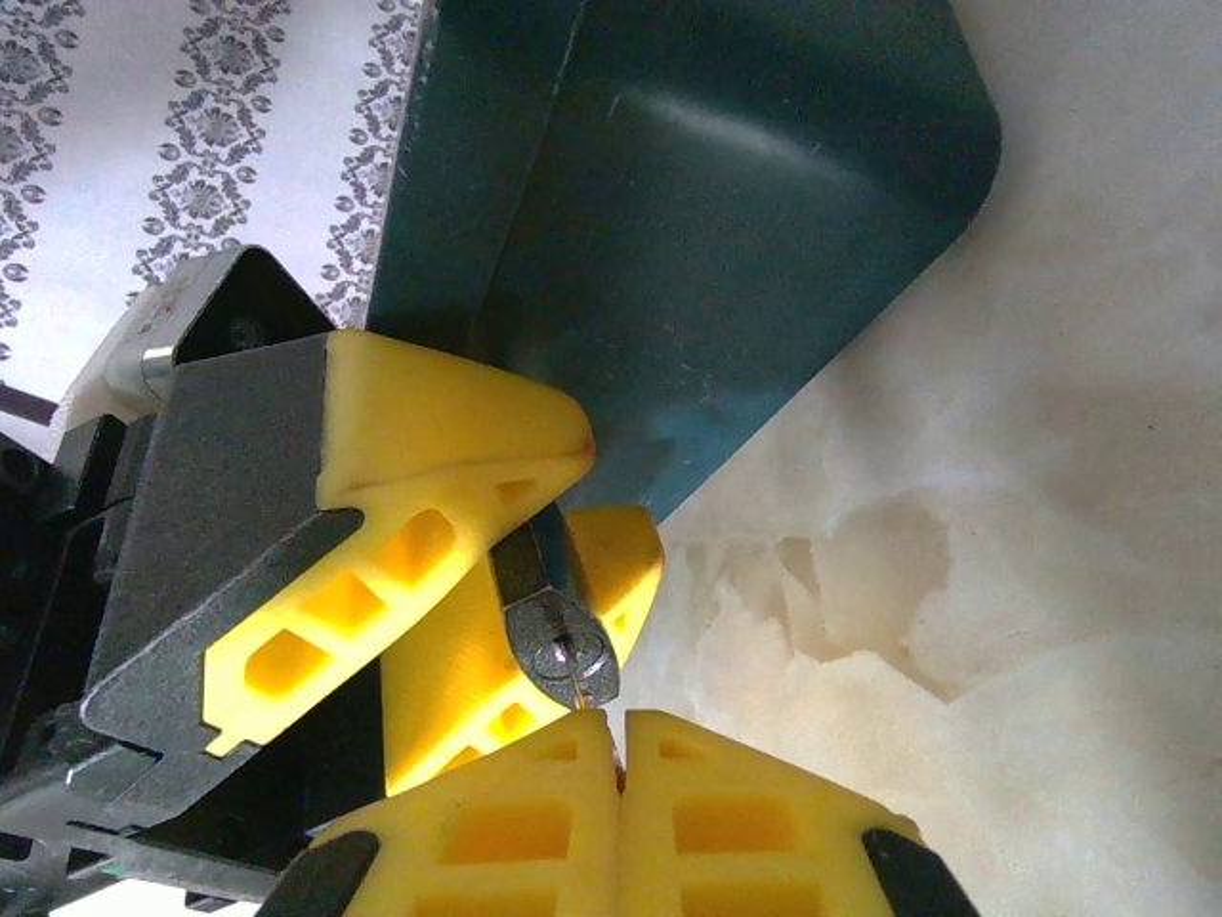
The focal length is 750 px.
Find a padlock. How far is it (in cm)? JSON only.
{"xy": [558, 646], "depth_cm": 10.6}
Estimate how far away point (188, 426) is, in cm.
10.6
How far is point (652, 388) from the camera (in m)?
0.133
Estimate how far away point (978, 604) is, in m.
0.098
